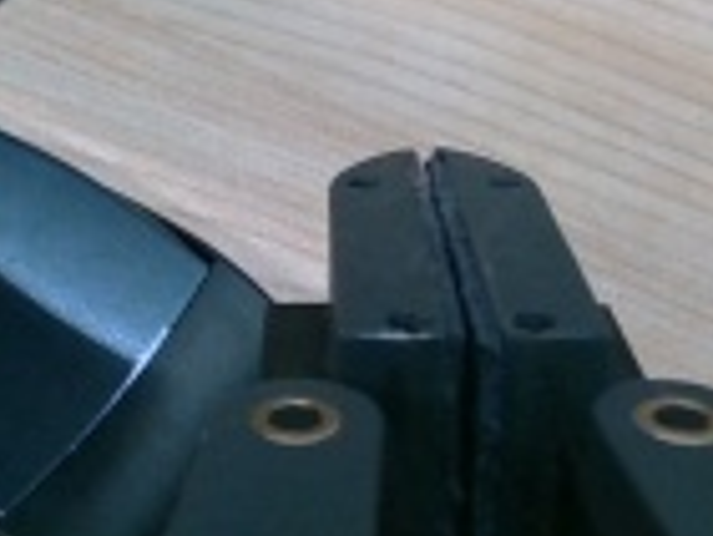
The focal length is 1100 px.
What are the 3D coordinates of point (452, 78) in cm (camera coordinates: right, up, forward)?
(1.6, 3.2, 18.2)

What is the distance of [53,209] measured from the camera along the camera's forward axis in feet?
0.51

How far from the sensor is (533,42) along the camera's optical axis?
185 mm

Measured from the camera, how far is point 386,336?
0.06 metres

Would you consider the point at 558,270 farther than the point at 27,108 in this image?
No

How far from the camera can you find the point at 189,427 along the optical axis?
5.52 inches

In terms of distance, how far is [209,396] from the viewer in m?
0.14

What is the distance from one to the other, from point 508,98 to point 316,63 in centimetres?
3.3

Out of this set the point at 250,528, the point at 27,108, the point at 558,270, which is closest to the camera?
the point at 250,528

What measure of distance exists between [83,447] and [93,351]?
13 millimetres

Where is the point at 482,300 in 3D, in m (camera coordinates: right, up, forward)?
(0.008, -0.002, 0.067)

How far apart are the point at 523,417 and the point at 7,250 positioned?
4.24 inches

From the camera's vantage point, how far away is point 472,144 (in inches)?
6.94

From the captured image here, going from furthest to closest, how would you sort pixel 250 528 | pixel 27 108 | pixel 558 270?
pixel 27 108
pixel 558 270
pixel 250 528

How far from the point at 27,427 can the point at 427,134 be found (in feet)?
0.25

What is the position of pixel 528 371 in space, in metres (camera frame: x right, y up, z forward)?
(0.010, -0.006, 0.062)

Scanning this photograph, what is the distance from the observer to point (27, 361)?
144 millimetres

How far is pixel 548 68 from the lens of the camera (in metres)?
0.18

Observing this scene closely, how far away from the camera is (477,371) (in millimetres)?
64

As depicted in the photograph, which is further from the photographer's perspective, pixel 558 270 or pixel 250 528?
pixel 558 270

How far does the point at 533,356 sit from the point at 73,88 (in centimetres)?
14.1

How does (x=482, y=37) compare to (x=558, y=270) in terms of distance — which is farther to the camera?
(x=482, y=37)
